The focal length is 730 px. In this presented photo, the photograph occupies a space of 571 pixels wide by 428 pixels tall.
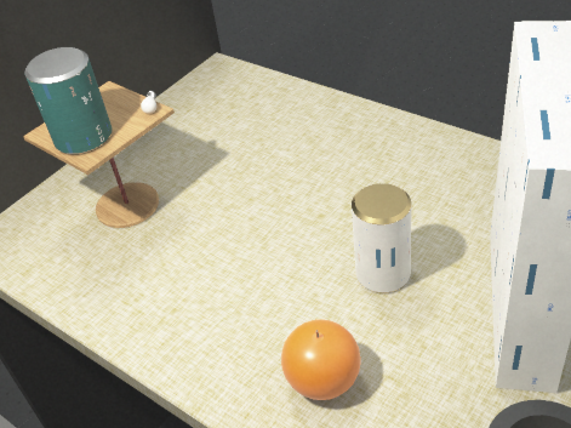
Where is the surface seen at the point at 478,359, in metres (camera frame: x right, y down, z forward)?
(0.207, 0.157, 0.787)

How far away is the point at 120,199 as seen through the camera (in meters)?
1.03

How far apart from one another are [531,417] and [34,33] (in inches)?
30.90

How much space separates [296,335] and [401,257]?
0.538ft

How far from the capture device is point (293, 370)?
0.73 m

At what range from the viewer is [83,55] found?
2.752ft

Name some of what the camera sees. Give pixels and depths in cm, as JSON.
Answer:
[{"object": "can", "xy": [69, 100], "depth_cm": 82.9}, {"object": "box", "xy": [544, 203], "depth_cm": 57.7}]

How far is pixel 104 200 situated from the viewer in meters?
1.03

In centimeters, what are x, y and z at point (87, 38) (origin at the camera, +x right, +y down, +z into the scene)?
(-29.2, -25.9, 106.9)

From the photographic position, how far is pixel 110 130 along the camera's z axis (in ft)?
2.95

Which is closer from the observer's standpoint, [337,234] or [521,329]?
[521,329]

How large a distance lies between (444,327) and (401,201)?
15.2 cm

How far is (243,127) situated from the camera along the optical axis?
113.9cm

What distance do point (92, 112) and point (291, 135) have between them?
348 millimetres

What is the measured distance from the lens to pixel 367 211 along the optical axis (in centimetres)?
79.5

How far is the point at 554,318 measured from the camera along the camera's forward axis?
66.9 centimetres
